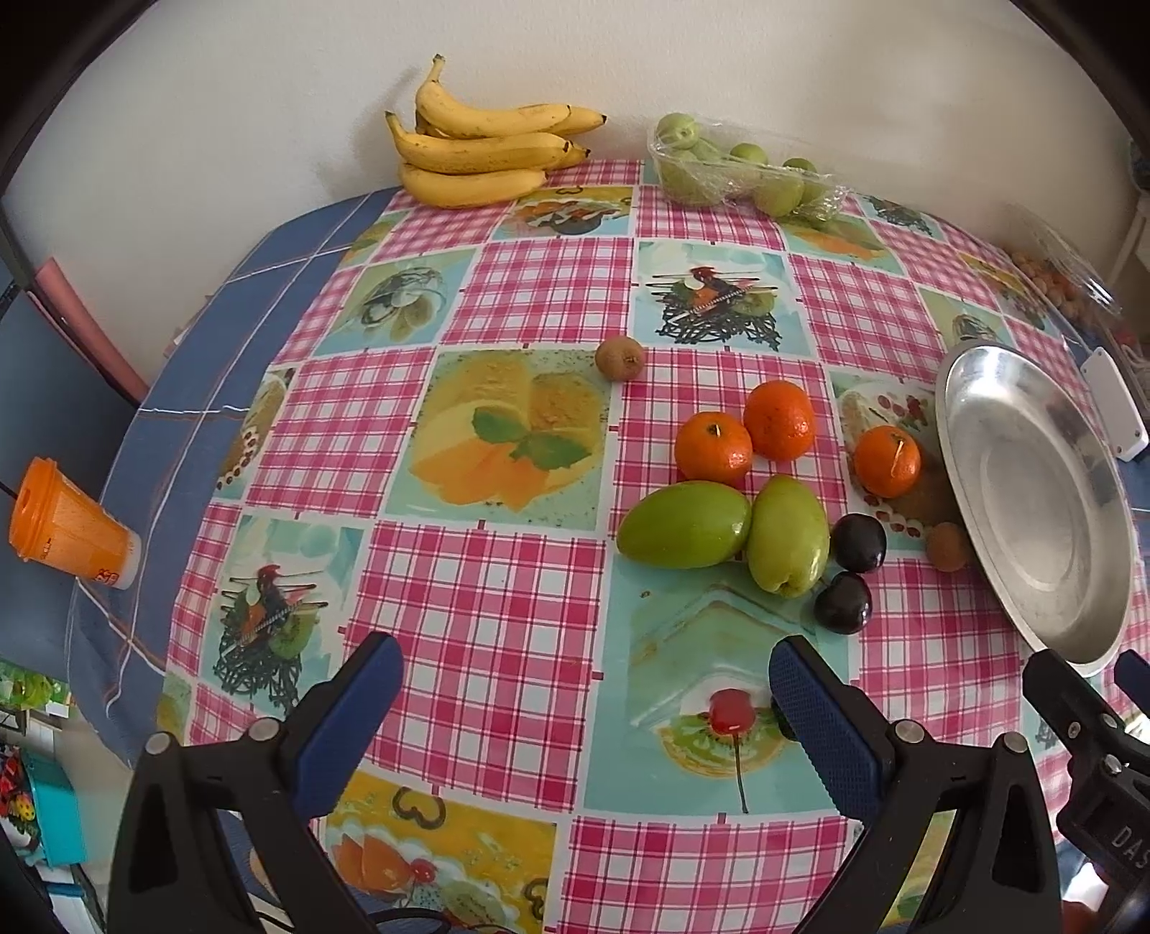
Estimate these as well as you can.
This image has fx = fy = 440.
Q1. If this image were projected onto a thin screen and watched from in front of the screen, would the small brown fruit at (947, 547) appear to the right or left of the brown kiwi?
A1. Right

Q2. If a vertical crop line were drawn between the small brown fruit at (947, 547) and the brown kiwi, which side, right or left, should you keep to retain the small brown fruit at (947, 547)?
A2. Right

